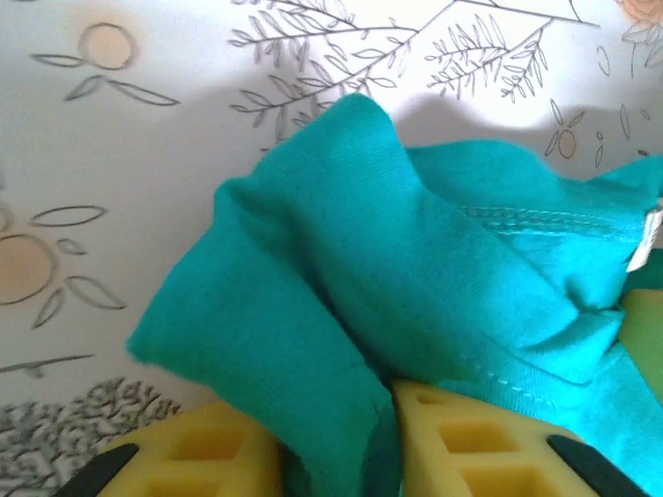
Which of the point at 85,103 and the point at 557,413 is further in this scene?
the point at 557,413

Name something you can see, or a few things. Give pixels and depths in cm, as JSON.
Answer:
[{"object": "t-shirt", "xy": [342, 269], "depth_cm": 7.8}]

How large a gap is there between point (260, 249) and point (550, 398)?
0.077m

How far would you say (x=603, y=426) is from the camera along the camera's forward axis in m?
0.112

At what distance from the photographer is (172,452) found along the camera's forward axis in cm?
6.4

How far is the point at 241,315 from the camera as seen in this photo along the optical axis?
6.8 centimetres

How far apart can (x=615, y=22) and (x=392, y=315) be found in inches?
5.43

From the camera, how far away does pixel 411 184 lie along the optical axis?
0.083 m

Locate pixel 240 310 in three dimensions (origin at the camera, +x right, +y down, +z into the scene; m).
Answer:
(-0.016, 0.010, 0.068)

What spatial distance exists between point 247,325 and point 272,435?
0.067 ft

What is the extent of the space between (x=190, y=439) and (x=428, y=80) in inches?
3.85

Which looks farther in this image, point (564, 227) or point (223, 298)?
point (564, 227)

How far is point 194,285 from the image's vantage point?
69 millimetres

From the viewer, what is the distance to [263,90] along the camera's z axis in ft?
0.278

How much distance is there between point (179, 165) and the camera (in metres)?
0.079

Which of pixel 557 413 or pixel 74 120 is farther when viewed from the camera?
pixel 557 413

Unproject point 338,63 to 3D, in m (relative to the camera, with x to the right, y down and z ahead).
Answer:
(0.001, -0.042, 0.092)

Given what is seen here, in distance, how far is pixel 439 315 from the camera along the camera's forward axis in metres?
0.082
